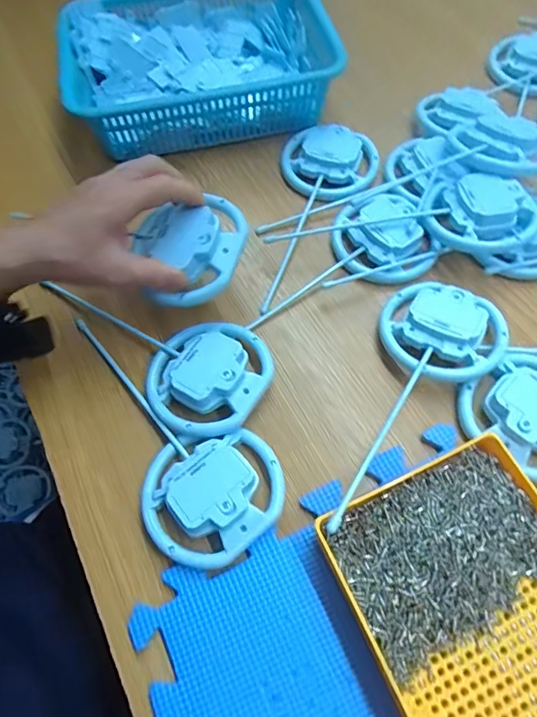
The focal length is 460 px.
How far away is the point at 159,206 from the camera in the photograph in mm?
365

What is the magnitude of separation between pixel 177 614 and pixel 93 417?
0.563ft

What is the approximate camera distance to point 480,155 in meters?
0.426

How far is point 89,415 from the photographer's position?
1.281 ft

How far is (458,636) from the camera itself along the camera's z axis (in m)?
0.288

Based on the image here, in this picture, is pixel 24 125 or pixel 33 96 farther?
pixel 24 125

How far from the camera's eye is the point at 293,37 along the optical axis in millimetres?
575

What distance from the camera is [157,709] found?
287mm

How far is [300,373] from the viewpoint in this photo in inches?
15.65

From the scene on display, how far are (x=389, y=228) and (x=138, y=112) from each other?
0.895 feet

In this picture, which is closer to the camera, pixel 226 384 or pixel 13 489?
pixel 226 384

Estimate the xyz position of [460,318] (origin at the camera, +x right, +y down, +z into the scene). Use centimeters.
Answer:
(15.9, -3.3, 38.0)

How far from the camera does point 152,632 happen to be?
1.002 ft

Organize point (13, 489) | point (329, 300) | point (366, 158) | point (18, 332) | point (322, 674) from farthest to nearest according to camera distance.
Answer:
point (13, 489) → point (366, 158) → point (329, 300) → point (18, 332) → point (322, 674)

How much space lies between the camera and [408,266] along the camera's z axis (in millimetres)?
435

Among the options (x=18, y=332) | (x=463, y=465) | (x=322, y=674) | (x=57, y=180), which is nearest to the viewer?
(x=322, y=674)

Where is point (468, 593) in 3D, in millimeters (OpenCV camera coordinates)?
(126, 148, 288)

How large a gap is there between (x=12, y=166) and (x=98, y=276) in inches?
17.24

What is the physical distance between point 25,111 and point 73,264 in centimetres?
34.8

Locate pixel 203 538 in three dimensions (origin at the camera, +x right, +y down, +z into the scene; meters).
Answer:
(-0.047, 0.130, 0.331)

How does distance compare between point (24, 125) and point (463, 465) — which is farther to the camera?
point (24, 125)

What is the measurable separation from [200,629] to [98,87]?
539mm

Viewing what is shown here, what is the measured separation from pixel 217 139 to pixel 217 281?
25.1 cm
